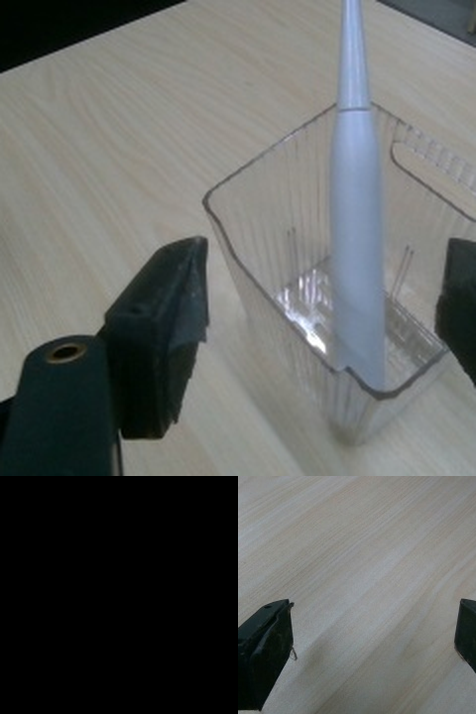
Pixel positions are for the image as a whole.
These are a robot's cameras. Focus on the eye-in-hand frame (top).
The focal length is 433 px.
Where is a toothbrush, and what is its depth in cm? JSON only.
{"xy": [357, 238], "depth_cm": 19.0}
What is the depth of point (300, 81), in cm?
40.1
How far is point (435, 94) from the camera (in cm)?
38.0
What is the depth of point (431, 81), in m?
0.39
